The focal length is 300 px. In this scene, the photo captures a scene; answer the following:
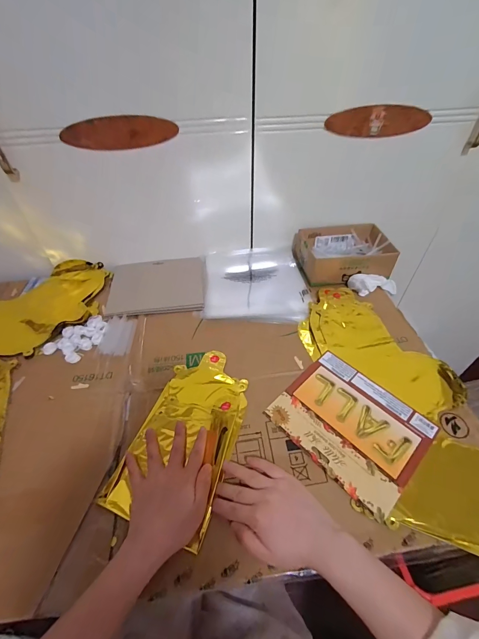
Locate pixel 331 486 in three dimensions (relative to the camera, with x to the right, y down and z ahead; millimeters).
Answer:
(118, 214, 377)

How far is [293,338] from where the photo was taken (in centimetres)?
54.3

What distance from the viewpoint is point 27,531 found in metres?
0.351

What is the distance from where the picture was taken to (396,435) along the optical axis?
0.411m

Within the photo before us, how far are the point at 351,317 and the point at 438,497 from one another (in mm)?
299

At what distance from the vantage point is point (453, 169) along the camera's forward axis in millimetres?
627

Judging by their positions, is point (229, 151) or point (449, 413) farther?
point (229, 151)

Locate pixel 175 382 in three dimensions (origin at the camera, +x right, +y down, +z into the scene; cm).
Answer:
(-10.3, 10.2, 47.5)

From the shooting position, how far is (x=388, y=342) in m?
0.517

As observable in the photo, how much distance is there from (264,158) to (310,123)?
11.7 cm

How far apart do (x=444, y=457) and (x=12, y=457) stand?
583mm

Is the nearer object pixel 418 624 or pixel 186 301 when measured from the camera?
pixel 418 624

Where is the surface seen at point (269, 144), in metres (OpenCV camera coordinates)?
(0.064, -0.378, 0.638)

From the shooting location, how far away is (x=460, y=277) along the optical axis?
1.194 m

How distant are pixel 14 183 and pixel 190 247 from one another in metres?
0.345

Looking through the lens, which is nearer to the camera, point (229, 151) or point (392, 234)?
point (229, 151)

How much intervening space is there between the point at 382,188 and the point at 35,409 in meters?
0.825

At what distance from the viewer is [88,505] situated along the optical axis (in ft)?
1.202

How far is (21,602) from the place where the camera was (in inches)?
12.27

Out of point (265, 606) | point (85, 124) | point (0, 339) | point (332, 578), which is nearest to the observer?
point (332, 578)

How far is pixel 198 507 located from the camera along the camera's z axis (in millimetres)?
342

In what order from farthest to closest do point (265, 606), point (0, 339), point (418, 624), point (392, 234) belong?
point (392, 234), point (0, 339), point (265, 606), point (418, 624)

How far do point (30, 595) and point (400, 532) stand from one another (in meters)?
0.413
